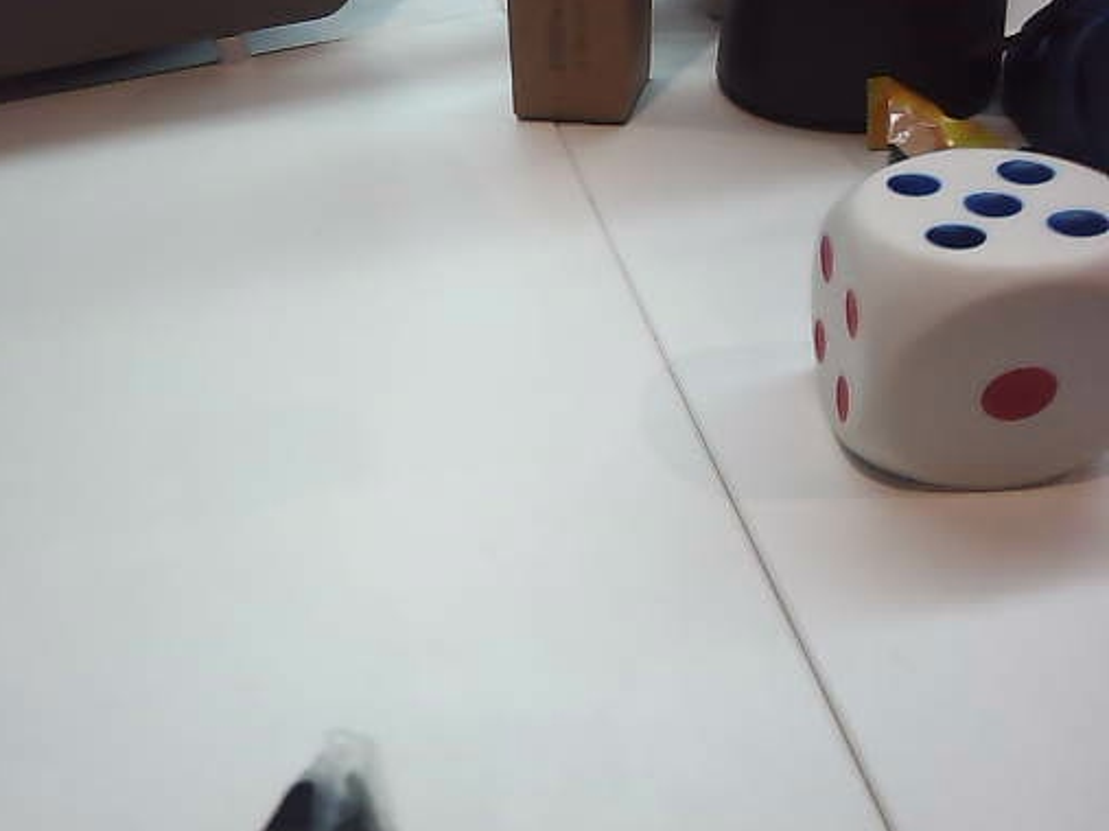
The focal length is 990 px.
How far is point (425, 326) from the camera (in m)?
0.450
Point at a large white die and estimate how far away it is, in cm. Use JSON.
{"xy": [961, 270], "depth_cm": 28.4}
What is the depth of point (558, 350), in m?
0.421
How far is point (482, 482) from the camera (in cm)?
36.5
